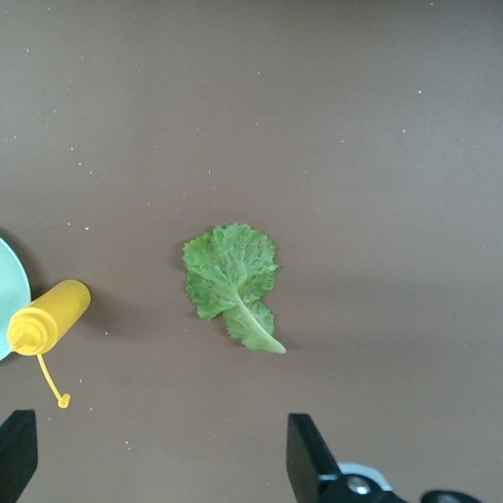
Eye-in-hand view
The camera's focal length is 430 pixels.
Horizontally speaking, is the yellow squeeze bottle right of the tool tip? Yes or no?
no
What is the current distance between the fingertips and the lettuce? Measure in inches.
14.3 inches
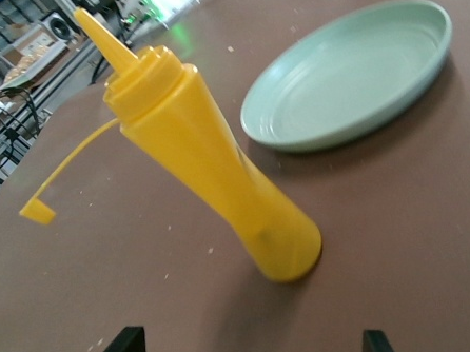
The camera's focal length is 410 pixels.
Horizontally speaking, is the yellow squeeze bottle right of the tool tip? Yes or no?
no
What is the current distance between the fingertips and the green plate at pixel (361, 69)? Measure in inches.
11.5 inches
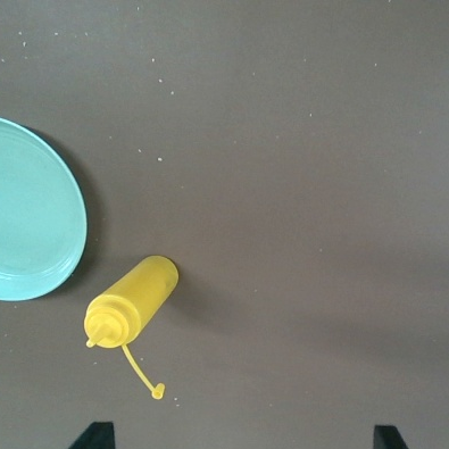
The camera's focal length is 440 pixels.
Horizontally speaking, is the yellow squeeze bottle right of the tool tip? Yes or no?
no
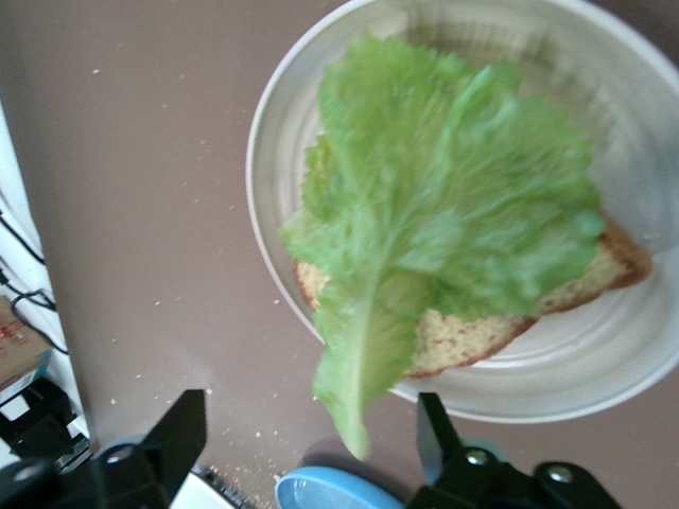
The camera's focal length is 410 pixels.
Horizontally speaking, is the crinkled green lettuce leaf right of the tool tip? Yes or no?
yes
